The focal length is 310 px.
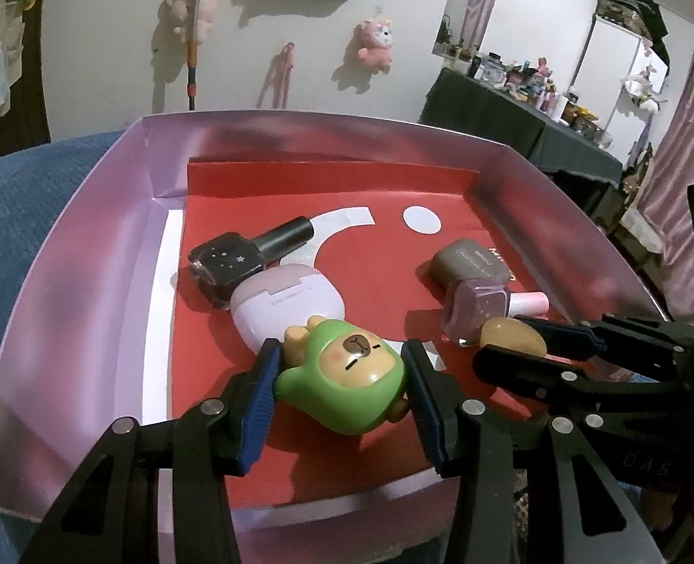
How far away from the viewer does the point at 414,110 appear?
1387 mm

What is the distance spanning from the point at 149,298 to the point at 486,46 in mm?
1832

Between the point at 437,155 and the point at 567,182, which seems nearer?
the point at 437,155

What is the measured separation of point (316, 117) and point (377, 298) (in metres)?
0.129

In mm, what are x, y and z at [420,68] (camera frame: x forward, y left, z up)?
(1212, -360, 1017)

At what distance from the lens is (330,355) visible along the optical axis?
9.7 centimetres

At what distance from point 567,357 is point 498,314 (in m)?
0.049

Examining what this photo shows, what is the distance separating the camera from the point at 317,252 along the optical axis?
0.640 ft

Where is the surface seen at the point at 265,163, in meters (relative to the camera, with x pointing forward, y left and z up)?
(0.203, 0.057, 0.083)

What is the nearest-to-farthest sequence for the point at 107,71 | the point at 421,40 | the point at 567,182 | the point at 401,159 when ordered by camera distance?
the point at 401,159
the point at 107,71
the point at 421,40
the point at 567,182

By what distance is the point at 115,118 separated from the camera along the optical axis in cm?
87.4

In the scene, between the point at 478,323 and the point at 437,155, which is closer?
the point at 478,323

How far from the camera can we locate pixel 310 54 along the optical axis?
1016mm

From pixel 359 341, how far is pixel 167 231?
15.4 cm

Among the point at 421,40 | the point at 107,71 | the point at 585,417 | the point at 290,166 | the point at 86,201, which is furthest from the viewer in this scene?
the point at 421,40

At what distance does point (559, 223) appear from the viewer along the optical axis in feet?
0.690

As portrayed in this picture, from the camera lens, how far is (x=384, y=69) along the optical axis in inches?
43.69

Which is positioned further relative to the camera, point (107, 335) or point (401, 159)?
point (401, 159)

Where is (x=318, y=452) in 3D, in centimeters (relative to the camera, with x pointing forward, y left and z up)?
(11.4, 1.1, -7.0)

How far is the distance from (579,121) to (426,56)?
1.002 metres

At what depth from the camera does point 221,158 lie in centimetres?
19.3

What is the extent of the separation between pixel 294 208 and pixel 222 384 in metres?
0.138

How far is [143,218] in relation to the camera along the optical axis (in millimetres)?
179
